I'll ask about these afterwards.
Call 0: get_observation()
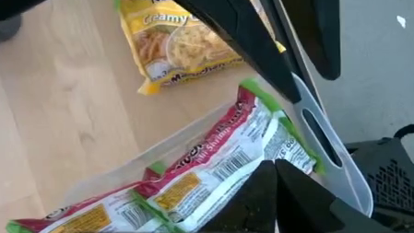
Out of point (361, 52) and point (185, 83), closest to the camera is point (185, 83).
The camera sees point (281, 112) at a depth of 241 millimetres.
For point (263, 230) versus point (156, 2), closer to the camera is point (263, 230).
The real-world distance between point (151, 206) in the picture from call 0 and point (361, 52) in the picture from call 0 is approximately 1255 millimetres.
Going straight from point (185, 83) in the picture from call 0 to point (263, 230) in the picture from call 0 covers 250 millimetres.
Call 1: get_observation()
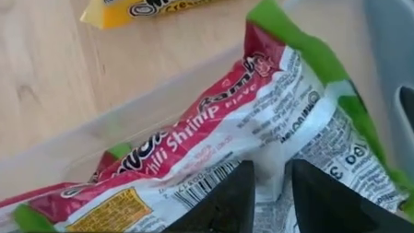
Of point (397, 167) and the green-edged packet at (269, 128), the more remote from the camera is point (397, 167).
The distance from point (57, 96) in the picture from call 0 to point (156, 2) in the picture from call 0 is 127 millimetres.
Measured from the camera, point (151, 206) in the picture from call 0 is 213 millimetres away.
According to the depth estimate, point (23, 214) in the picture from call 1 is 121 millimetres from the camera.
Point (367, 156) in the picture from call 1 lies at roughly 108 millimetres from the camera.
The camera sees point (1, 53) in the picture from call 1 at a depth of 193 millimetres.
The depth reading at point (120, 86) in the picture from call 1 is 178 millimetres.
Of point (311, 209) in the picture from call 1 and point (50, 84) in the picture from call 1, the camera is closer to point (311, 209) in the picture from call 1.
